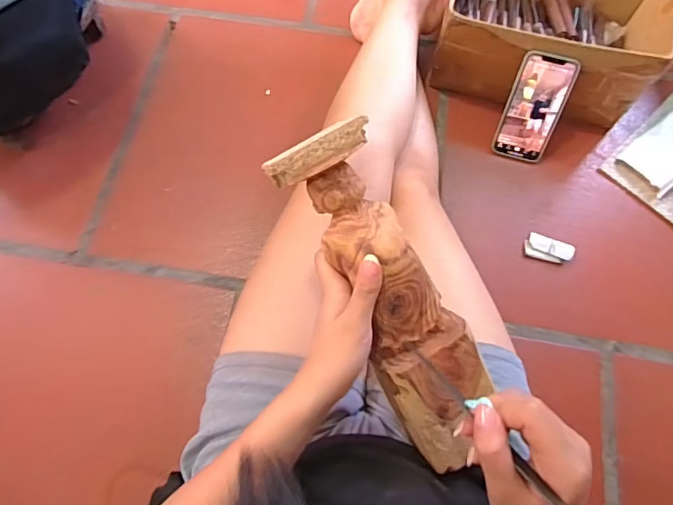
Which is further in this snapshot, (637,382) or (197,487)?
(637,382)

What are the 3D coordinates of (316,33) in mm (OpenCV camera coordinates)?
(-38, -403, 875)

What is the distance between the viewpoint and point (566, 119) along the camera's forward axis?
0.766 meters

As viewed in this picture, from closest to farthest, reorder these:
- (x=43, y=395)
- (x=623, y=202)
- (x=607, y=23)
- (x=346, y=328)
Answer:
1. (x=346, y=328)
2. (x=43, y=395)
3. (x=623, y=202)
4. (x=607, y=23)

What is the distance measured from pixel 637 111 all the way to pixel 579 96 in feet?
0.592

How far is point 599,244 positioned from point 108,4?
95.0 centimetres

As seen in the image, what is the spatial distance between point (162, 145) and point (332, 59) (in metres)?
0.337

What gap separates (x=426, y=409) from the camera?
1.301 ft

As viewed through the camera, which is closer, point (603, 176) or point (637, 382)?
point (637, 382)

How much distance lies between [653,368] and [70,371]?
809mm

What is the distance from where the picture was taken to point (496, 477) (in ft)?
0.981

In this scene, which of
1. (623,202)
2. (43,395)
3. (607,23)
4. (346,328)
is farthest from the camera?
(607,23)

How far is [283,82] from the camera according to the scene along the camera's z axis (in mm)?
831

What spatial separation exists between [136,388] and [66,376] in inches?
3.96

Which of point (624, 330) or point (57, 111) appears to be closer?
point (624, 330)

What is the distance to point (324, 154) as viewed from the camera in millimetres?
362

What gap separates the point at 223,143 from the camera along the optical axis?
0.772m

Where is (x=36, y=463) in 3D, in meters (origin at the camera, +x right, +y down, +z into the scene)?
(-0.383, 0.270, 0.606)

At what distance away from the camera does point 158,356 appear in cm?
66.4

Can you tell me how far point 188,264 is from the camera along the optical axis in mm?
718

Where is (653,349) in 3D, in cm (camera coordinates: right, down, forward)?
(45.0, 13.8, 67.4)

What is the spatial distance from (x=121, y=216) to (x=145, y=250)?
67 millimetres

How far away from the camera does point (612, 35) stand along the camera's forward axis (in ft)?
2.758
